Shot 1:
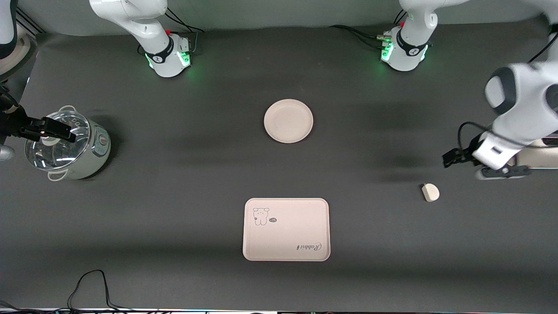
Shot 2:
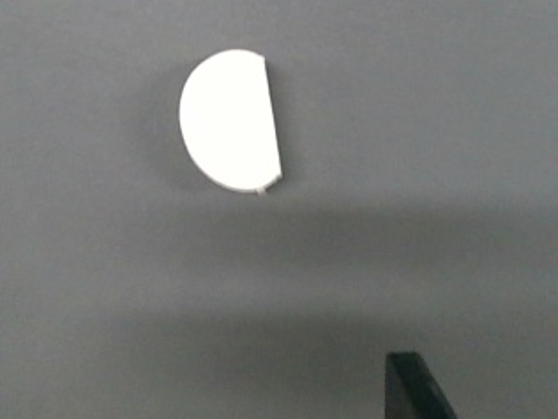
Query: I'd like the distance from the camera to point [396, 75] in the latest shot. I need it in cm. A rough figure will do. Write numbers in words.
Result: thirty-three centimetres
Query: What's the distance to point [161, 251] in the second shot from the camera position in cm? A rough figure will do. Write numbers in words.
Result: thirty-four centimetres
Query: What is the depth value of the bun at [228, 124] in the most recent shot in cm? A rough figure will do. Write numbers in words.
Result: thirty-one centimetres
